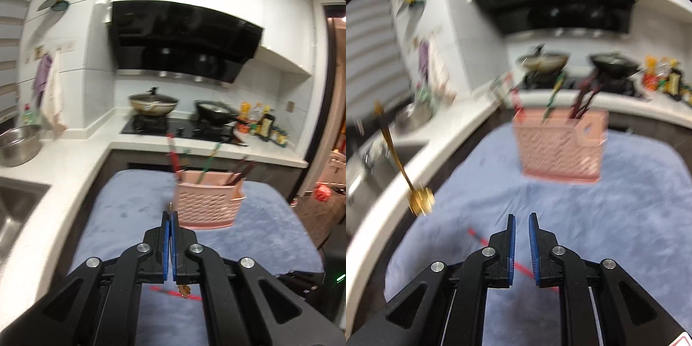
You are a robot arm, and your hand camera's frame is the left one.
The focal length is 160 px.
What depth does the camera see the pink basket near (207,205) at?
15.5 inches

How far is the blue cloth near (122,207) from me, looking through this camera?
18.4 inches

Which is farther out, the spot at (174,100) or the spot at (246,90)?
The spot at (246,90)

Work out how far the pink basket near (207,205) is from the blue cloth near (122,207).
9.8 inches

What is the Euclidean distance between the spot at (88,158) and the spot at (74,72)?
16.9 inches

